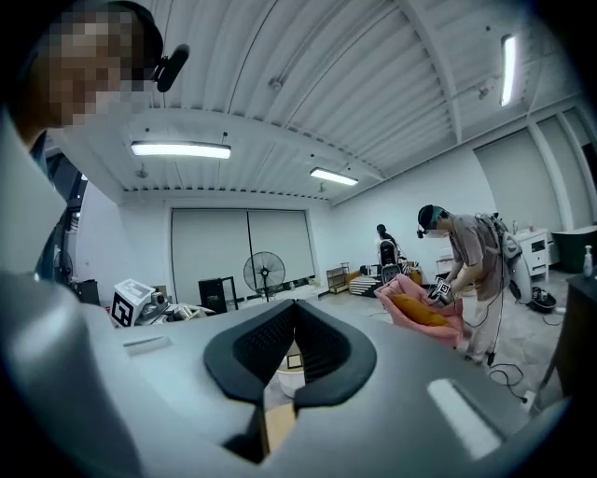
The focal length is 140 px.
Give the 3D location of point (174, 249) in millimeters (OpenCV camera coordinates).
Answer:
(-2700, 332, 2512)

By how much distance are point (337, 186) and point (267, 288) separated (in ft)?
10.42

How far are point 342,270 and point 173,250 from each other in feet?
15.13

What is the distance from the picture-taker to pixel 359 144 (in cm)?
211.9

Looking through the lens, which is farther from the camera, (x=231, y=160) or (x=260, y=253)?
(x=260, y=253)

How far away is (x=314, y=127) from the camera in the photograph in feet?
5.58

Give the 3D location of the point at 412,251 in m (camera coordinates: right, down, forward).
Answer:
(2.711, 0.399, 2.771)

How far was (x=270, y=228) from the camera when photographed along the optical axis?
12.443ft

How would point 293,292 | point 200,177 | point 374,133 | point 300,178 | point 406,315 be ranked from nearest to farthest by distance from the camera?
point 406,315, point 374,133, point 200,177, point 300,178, point 293,292

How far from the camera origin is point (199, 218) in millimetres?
2909

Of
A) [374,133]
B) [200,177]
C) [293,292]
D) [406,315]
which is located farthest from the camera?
[293,292]

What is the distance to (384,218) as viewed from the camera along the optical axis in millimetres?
3366

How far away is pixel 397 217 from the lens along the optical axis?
3.08 m

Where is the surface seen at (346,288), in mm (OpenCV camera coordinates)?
(1447, 1583, 3907)

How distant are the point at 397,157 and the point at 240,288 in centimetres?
471.8

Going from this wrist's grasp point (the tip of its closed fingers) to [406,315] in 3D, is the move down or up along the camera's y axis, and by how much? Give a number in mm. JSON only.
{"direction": "down", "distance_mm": 578}

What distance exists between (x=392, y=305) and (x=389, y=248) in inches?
61.54

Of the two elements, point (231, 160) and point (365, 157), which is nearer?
point (231, 160)

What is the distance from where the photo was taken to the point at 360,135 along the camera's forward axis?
1909 millimetres

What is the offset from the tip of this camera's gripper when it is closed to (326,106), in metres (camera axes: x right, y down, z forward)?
(0.369, -1.637, 1.266)

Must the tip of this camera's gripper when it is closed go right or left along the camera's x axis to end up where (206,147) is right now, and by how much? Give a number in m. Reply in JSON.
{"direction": "left", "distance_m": 1.049}

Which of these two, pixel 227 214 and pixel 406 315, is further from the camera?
pixel 227 214

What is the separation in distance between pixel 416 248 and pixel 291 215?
135.37 inches

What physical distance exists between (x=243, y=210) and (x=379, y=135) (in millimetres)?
3393

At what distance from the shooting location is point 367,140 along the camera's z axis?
6.641ft

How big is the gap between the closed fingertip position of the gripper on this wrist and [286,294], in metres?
3.69

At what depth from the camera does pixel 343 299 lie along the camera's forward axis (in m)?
3.25
